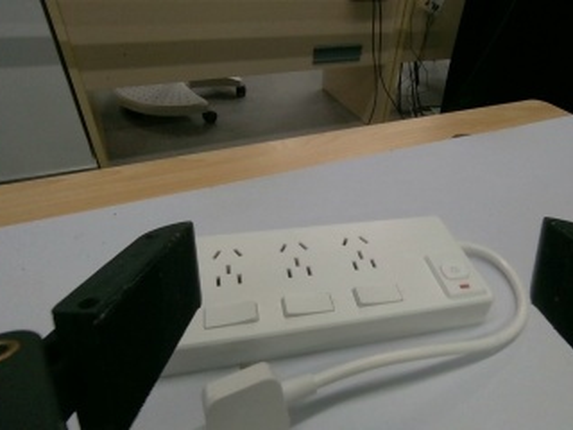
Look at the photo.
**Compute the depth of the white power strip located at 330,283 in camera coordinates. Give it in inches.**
about 9.6in

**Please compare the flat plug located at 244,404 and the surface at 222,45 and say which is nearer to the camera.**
the flat plug located at 244,404

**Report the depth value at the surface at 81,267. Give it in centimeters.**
about 28.4cm

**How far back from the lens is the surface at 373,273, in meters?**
about 0.251m

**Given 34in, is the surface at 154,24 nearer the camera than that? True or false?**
false

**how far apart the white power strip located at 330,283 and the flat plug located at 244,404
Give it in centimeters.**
about 9.0cm

